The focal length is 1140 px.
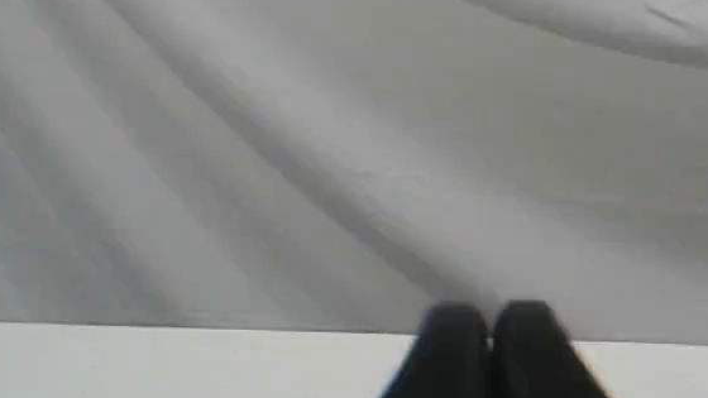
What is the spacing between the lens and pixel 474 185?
1.192 m

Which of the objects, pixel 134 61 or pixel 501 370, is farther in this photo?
pixel 134 61

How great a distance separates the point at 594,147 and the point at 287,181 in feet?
1.059

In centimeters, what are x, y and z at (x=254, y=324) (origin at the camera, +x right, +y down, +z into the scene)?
(-10.6, 13.4, 127.0)

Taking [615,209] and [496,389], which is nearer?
[496,389]

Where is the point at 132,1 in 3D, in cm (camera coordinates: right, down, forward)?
(-22.0, -19.8, 116.0)

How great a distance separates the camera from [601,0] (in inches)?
43.31

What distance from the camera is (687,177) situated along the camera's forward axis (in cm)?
115.4

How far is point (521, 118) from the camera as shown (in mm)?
1158

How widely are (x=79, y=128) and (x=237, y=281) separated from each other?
229 mm

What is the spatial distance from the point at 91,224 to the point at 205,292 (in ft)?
0.455

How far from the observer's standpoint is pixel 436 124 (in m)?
1.173

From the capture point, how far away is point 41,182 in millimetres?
1238

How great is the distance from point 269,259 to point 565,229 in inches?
12.49

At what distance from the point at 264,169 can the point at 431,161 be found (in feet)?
0.571

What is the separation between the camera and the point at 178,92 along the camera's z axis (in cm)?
118.7

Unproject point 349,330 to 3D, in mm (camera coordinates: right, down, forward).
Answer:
(-4, 142, 1264)

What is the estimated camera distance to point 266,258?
1.243 m

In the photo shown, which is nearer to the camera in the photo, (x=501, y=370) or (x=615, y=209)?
(x=501, y=370)

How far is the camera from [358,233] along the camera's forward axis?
1.224 metres

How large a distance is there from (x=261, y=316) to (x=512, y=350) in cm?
117.3
